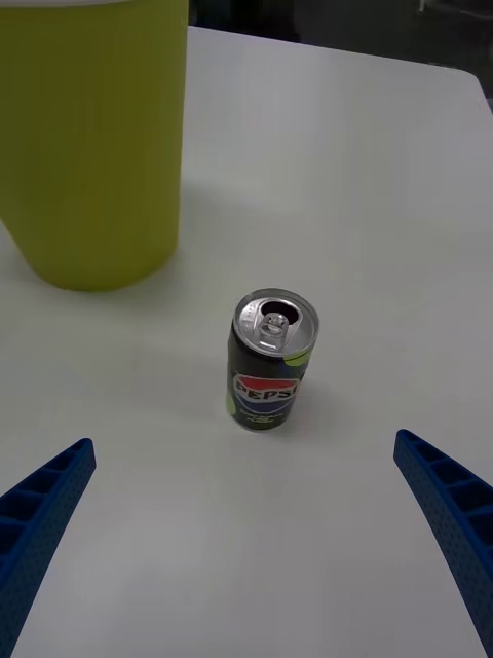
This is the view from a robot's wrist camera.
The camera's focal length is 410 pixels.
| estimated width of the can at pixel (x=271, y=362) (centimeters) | 4.9 |
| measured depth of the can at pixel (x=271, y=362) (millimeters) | 230 |
